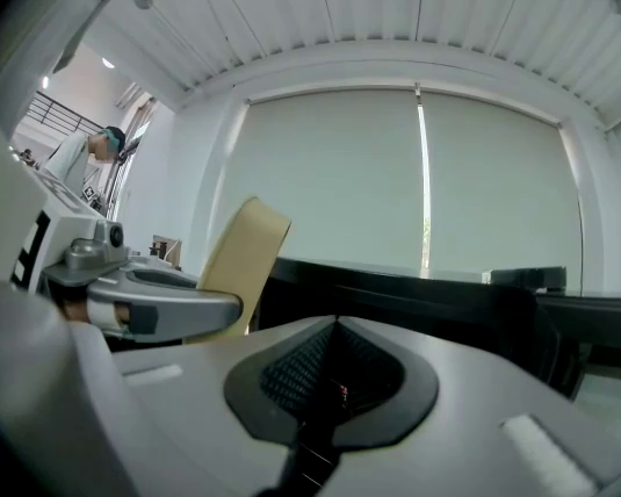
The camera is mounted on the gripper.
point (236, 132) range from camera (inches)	59.8
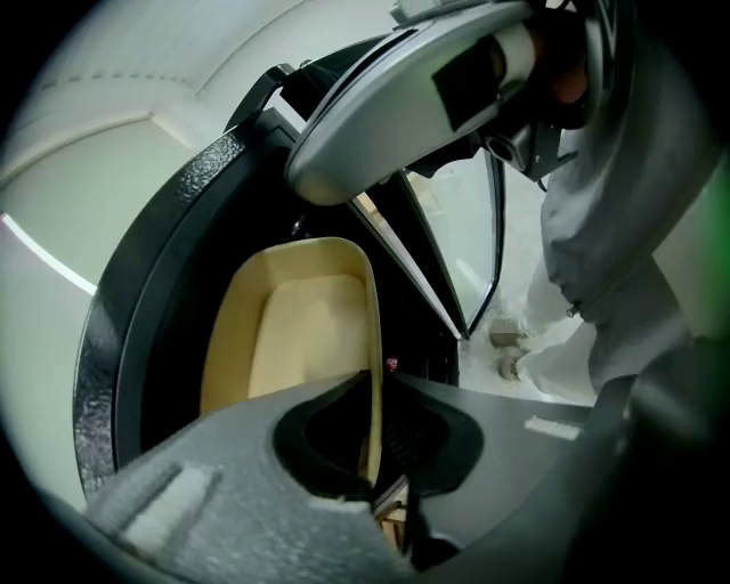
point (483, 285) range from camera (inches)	29.1
